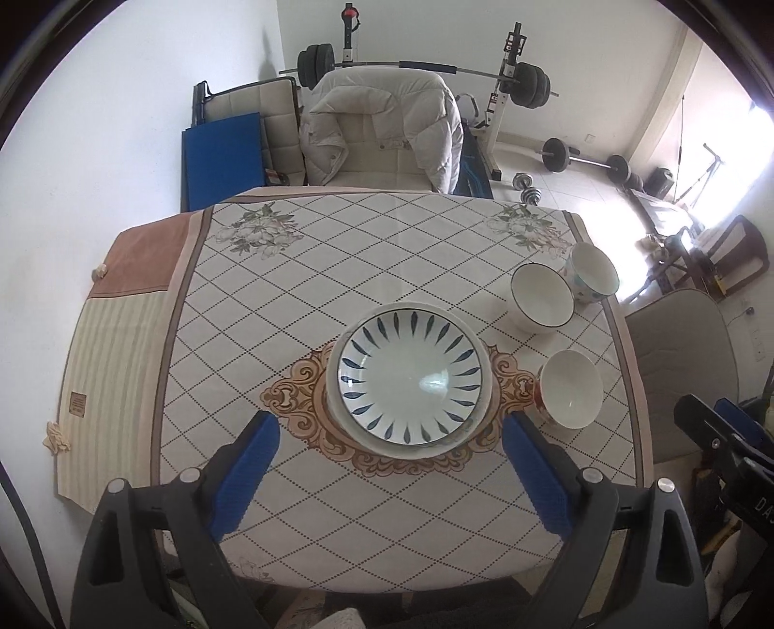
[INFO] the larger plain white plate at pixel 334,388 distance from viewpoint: 34.4 centimetres
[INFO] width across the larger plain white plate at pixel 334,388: 20.6 centimetres
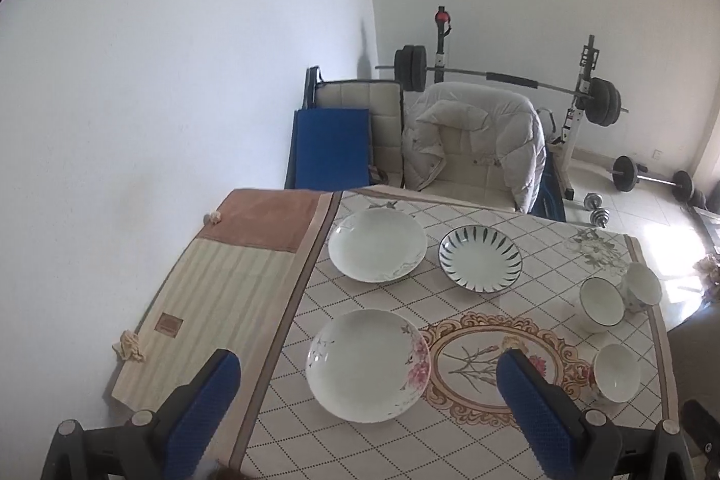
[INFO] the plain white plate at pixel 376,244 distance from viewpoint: 69.1 centimetres
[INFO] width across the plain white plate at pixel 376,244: 21.8 centimetres
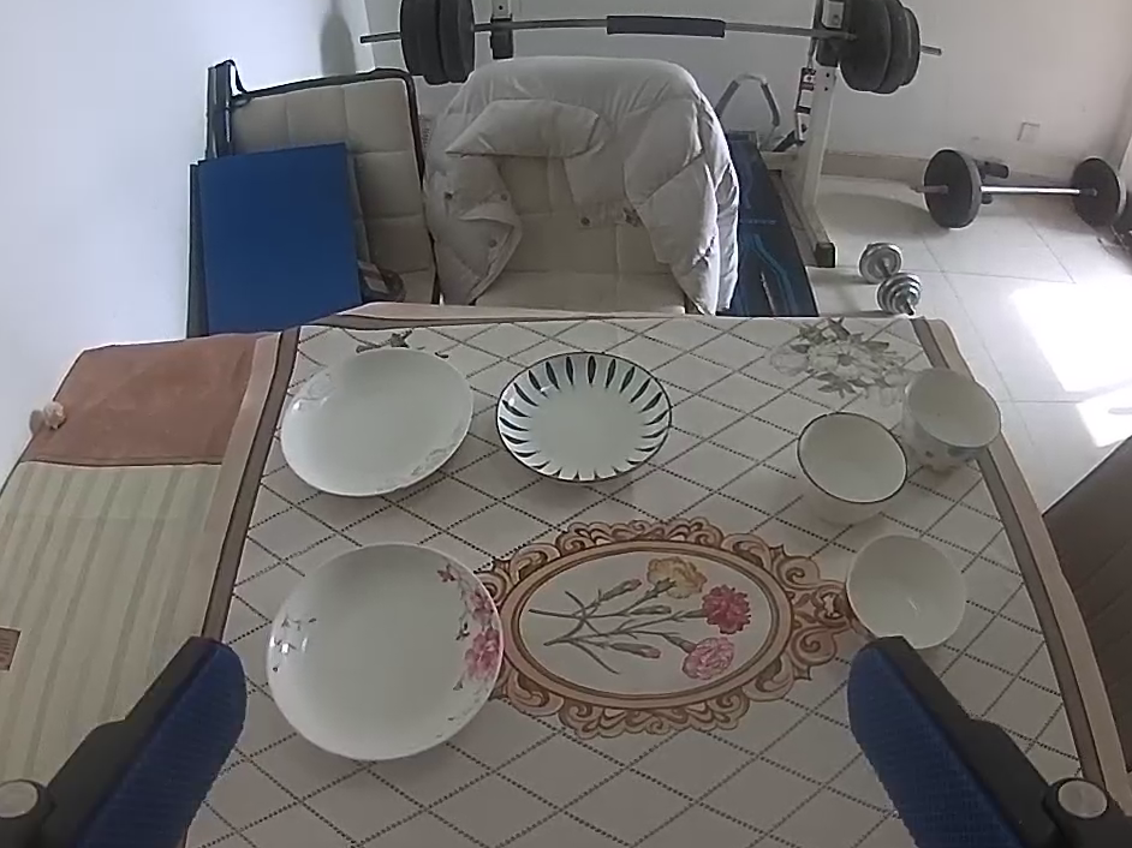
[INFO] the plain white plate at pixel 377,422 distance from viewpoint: 79.5 centimetres
